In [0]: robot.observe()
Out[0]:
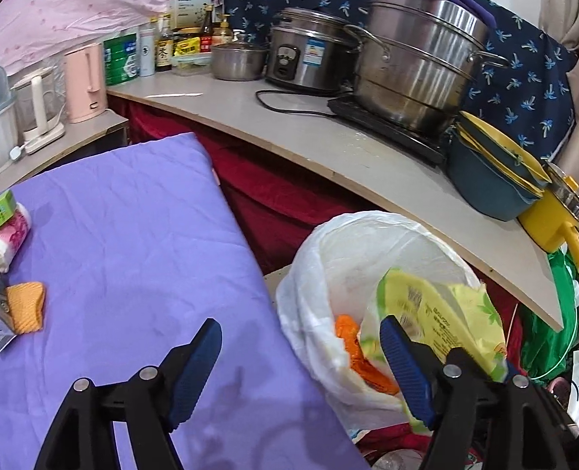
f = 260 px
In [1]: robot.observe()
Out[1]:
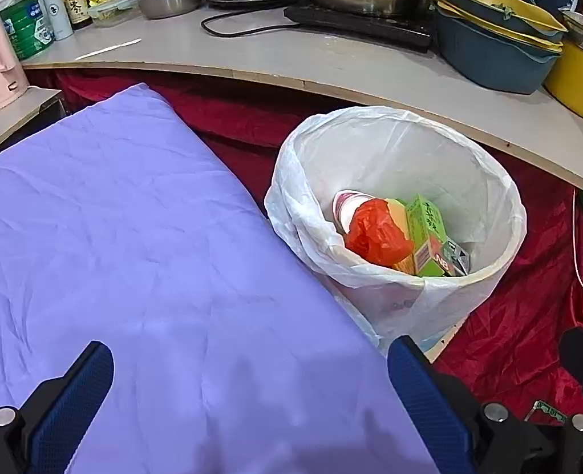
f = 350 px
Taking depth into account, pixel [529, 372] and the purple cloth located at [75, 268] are 80 cm apart.
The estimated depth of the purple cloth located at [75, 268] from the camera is 28 cm.
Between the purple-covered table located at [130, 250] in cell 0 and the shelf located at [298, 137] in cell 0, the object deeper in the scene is the shelf.
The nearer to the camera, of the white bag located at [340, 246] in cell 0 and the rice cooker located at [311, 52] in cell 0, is the white bag.
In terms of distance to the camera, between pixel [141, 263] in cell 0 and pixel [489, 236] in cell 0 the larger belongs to pixel [489, 236] in cell 0.
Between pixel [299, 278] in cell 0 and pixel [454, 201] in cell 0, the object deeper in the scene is pixel [454, 201] in cell 0.
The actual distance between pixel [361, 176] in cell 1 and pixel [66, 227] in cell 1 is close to 37 cm.
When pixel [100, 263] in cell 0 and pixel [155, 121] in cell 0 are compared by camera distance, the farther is pixel [155, 121] in cell 0.
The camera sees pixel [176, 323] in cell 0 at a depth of 21 cm.
